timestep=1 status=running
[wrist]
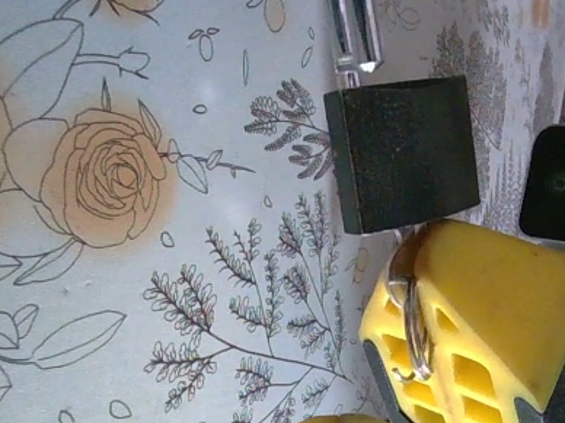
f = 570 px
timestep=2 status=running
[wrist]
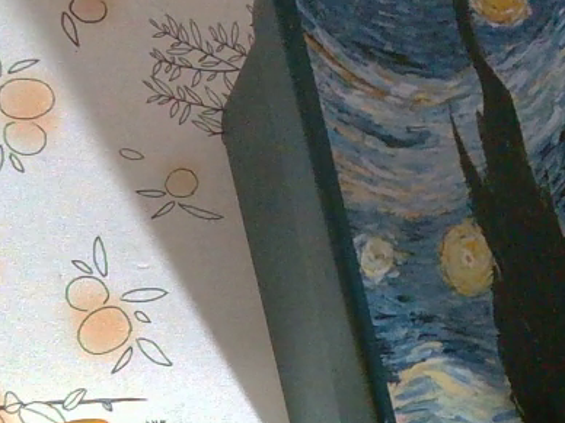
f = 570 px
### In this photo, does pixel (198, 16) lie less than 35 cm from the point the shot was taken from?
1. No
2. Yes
2

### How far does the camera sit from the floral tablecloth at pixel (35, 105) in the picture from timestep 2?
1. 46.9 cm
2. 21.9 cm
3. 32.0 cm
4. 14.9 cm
4

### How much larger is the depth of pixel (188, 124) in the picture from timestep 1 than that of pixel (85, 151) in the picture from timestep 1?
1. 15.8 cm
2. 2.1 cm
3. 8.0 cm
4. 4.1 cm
2

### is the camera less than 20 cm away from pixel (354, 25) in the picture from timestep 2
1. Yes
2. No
1

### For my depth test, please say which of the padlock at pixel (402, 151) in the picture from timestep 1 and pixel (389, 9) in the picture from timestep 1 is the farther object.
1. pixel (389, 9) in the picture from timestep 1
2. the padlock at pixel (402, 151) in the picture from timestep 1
1

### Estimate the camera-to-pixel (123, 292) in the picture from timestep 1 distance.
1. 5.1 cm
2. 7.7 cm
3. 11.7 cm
3

